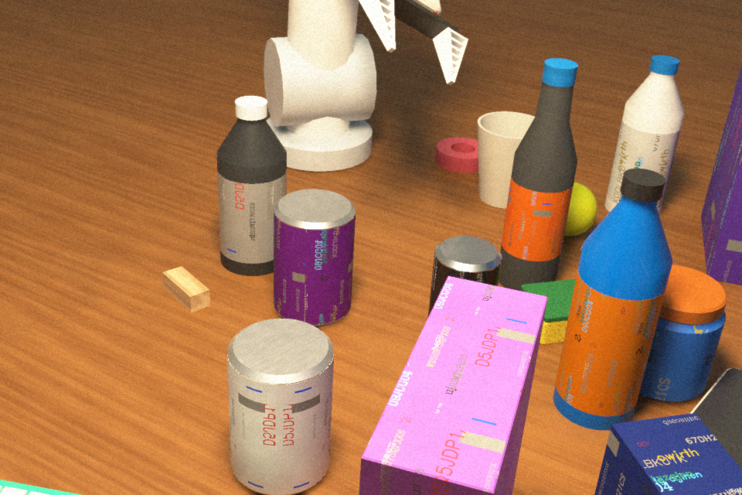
**Question:** Estimate the distance between the camera and the bottle at (541, 184). (in cm)
**Answer:** around 84.0 cm

**Question:** Tell me: the can at (280, 405) or the block at (186, 289), which is nearer the camera?
**Answer:** the can

**Question:** Give me the depth of point (254, 170). (in cm)
**Answer:** around 84.6 cm

